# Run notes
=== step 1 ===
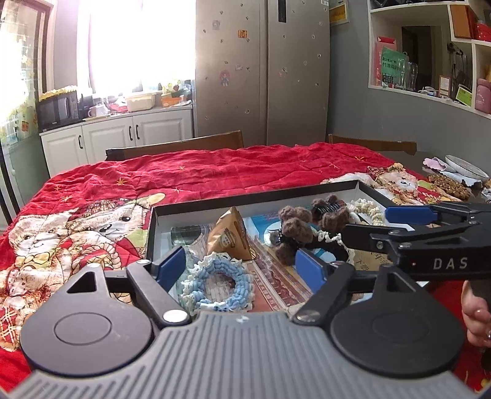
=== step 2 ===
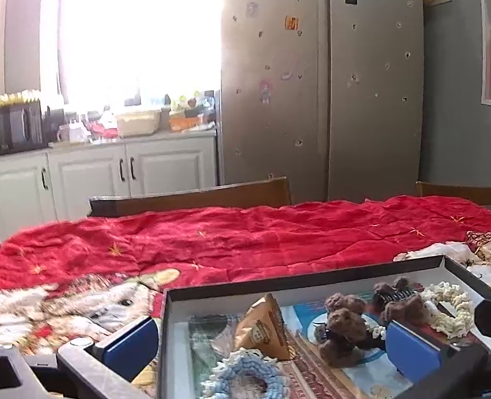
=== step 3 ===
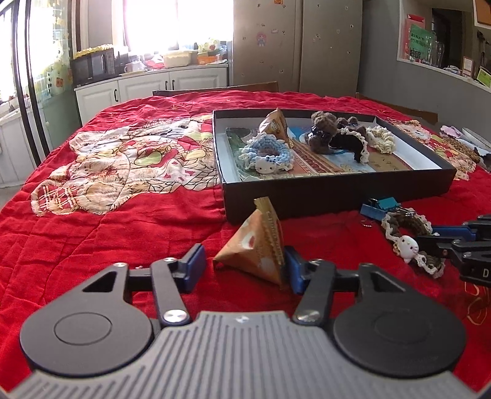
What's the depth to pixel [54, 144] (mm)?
1425
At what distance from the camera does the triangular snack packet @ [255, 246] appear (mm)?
131
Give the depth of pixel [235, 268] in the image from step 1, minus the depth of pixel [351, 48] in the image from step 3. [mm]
-1032
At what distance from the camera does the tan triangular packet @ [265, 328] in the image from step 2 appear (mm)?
274
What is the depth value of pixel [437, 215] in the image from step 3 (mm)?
196
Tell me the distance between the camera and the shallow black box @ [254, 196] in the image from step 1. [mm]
304
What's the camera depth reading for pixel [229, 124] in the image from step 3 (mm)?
352
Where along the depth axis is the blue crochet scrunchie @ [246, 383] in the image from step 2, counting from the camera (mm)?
254
